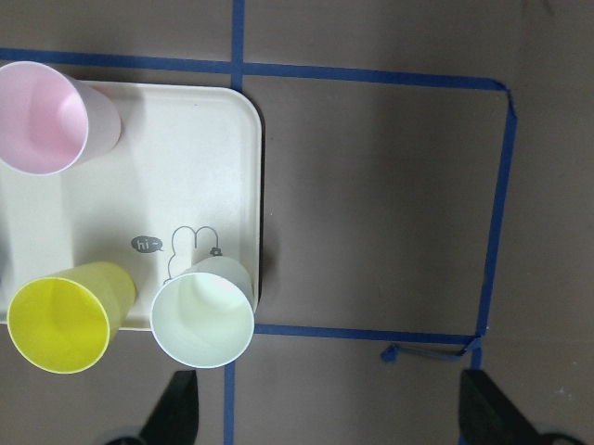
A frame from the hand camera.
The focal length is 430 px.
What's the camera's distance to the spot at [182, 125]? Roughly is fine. Close to 37 centimeters.
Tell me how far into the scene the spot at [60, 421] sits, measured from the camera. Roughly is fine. Maybe 43 centimeters.
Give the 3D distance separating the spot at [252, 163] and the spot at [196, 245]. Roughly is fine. 9 centimeters or so.
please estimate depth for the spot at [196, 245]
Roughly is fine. Estimated at 39 centimeters.
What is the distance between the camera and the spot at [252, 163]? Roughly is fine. 38 centimeters, roughly.
